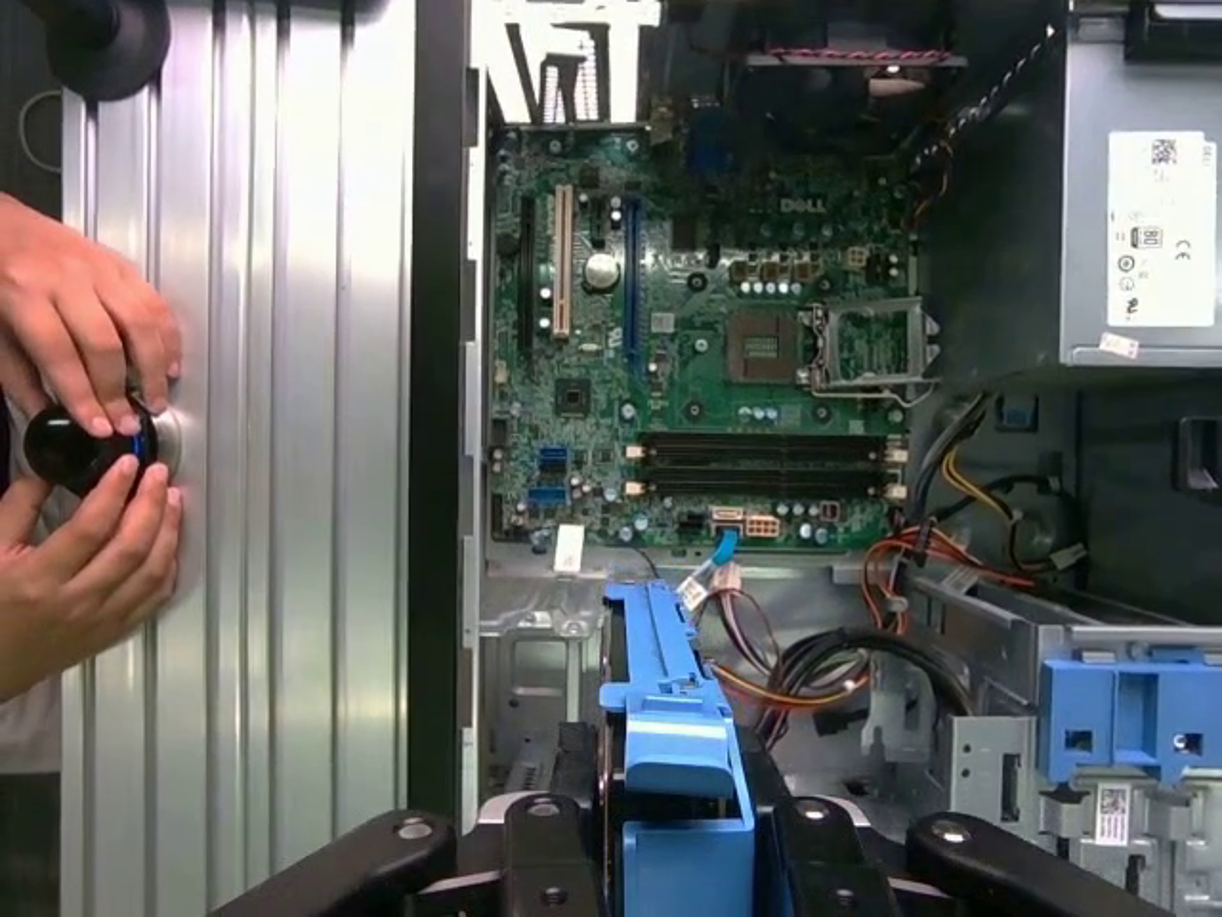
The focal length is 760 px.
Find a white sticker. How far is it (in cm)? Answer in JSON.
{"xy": [1159, 172], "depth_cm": 29.9}
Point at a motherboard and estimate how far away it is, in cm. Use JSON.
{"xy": [711, 342], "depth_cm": 44.3}
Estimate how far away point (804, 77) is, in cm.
31.0
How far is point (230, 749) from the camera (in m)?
0.468
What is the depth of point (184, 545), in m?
0.465
